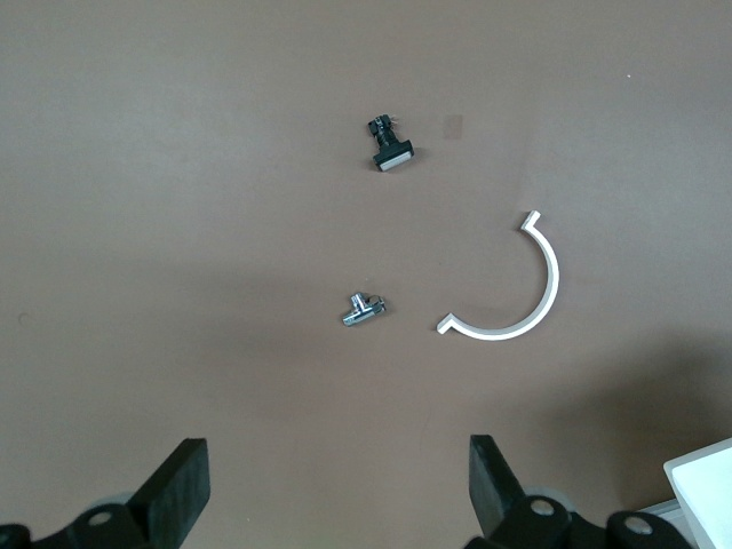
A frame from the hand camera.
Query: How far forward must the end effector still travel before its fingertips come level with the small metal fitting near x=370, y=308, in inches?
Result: 16.5 in
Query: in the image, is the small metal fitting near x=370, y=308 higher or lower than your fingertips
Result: higher
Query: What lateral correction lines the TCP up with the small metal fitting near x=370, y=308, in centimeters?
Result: 1.0 cm to the right
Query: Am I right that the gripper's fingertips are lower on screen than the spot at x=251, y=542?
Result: no
